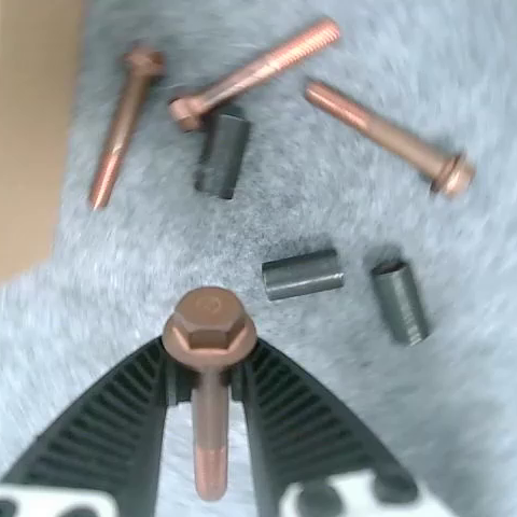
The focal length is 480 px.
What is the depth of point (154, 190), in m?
0.225
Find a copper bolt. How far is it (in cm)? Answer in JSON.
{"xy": [186, 108], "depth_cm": 19.9}
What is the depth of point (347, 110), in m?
0.198
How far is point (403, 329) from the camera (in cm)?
21.2
